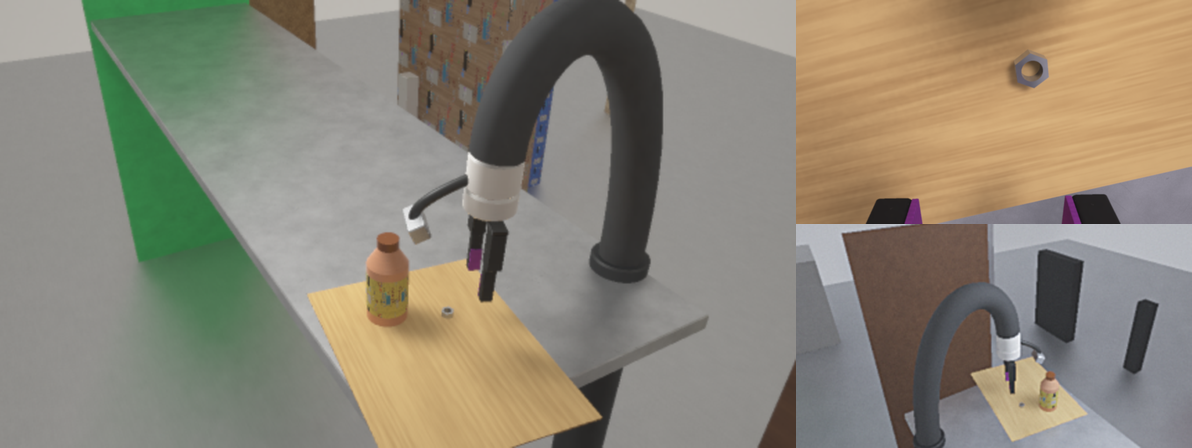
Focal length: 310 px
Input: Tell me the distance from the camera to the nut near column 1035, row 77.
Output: 0.162m
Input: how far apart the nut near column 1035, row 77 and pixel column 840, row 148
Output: 0.118m
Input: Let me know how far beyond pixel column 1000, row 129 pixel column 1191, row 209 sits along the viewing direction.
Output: 0.036m
